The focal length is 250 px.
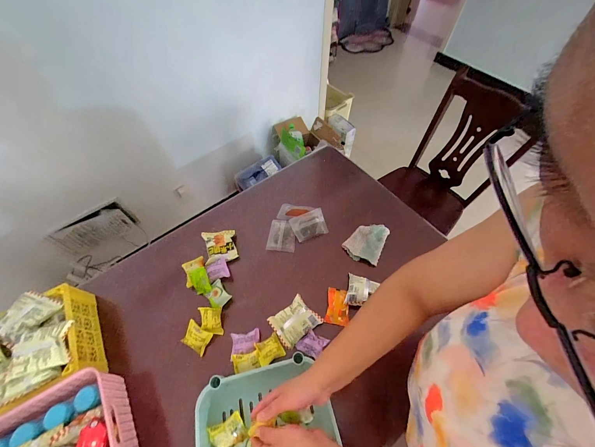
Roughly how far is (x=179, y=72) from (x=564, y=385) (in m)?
1.270

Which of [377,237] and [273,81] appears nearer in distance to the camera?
[377,237]

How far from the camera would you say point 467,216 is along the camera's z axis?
3.888 ft

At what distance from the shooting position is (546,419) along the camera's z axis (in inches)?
7.96

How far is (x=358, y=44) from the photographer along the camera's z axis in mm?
2139

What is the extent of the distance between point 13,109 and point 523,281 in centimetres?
137.2

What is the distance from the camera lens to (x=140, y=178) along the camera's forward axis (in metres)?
1.224

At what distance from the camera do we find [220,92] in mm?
1110

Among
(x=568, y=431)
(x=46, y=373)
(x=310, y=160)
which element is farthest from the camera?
(x=310, y=160)

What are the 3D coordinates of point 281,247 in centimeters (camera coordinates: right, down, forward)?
(-4.6, 6.9, 74.2)

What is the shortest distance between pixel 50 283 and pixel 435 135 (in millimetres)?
1815

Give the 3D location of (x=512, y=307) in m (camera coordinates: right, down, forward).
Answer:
(0.203, 0.080, 0.240)

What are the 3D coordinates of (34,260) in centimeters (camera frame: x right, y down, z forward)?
(-110.1, 15.4, 106.2)

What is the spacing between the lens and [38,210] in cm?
101.9

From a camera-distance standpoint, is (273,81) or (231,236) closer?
(231,236)

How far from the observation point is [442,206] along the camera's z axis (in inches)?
48.73

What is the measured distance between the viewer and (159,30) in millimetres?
785

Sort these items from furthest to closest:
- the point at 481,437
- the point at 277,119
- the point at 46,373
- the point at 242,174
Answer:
the point at 277,119 > the point at 242,174 > the point at 46,373 > the point at 481,437

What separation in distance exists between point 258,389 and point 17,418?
0.460m

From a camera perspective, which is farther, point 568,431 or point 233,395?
point 233,395

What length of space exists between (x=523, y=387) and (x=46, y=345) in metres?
0.762

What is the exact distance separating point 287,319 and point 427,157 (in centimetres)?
101.3

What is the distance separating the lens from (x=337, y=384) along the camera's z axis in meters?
0.424
